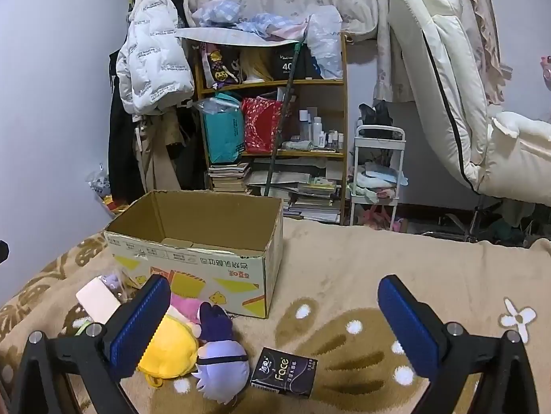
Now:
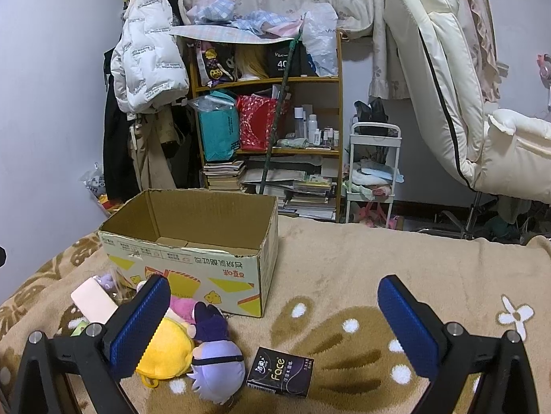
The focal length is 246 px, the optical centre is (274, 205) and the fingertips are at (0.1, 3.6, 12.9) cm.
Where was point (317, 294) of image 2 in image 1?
[321, 295]
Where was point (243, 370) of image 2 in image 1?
[247, 370]
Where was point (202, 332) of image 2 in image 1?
[207, 332]
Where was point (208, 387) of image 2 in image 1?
[212, 386]
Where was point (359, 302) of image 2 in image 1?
[363, 303]
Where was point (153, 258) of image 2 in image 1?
[158, 258]
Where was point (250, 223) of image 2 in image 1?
[255, 224]
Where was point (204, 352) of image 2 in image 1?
[208, 352]
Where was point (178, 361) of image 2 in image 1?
[182, 360]
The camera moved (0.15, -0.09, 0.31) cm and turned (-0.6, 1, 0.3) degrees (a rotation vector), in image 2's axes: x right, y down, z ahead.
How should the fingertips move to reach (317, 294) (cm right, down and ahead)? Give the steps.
In image 1: (321, 295)
Lens distortion: small
Without the rotation = (321, 295) rotated by (0.6, -1, -0.3) degrees = (317, 292)
Shift in y = 292 - 294 = -2 px, too small to triangulate
Depth by eye ≈ 33.8 cm
Right of the camera ≈ 6.2 cm
Down from the camera ≈ 12.9 cm
From the fingertips = (right, down, depth) - fingertips = (6.2, 12.9, 33.8) - (0.1, 3.6, 12.9) = (6.1, 9.3, 20.9) cm
Would the fingertips close on that exact spot? no
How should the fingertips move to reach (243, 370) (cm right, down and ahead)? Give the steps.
In image 1: (247, 370)
Lens distortion: too large to triangulate
Depth by eye ≈ 20.5 cm
Right of the camera ≈ -3.1 cm
Down from the camera ≈ 16.5 cm
From the fingertips = (right, down, depth) - fingertips = (-3.1, 16.5, 20.5) - (0.1, 3.6, 12.9) = (-3.2, 12.9, 7.6) cm
Would the fingertips close on that exact spot? no
